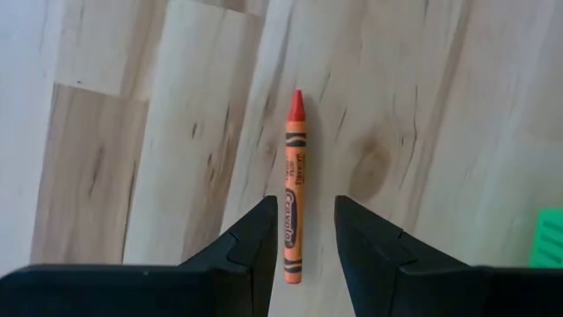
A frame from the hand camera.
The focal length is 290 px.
The left-right offset of the orange-red crayon with respect to the end effector is 0.5 cm to the left.
Looking down the gripper's axis, the fingertips are behind the orange-red crayon by 2.5 cm.
Aligning the fingers with the orange-red crayon, as seen in the wrist camera, takes a vertical move of 0.4 cm up.
